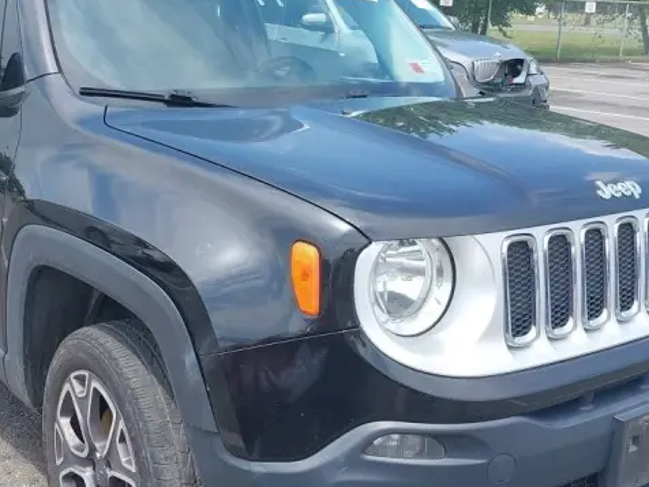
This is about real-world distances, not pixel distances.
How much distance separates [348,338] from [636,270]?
84cm

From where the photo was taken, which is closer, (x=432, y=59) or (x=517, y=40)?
(x=432, y=59)

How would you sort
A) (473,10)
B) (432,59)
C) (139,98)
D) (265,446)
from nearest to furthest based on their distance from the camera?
1. (265,446)
2. (139,98)
3. (432,59)
4. (473,10)

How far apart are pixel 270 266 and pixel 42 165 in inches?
37.2

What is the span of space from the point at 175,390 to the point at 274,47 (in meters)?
1.46

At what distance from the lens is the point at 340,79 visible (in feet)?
11.1

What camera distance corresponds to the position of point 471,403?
212 cm

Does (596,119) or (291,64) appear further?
(596,119)

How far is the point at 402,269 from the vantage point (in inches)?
86.2

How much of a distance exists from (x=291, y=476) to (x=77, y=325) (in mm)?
1000

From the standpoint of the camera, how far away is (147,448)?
234 centimetres

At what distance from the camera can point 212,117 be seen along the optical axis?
2788 mm

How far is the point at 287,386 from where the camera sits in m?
2.12

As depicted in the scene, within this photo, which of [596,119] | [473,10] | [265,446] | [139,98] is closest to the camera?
[265,446]

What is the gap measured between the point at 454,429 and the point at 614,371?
18.7 inches

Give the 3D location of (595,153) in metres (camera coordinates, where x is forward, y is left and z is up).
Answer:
(2.70, -0.71, 0.24)

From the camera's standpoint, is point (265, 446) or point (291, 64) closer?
point (265, 446)

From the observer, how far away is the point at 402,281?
7.19 ft

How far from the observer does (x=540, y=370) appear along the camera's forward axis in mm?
2233

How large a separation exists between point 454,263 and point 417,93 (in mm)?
1439

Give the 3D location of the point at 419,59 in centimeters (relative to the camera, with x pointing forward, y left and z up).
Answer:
(380, -36, 69)

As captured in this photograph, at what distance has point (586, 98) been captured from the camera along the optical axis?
1742 cm

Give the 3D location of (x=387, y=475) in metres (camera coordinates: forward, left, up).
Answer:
(2.11, -0.13, -0.48)
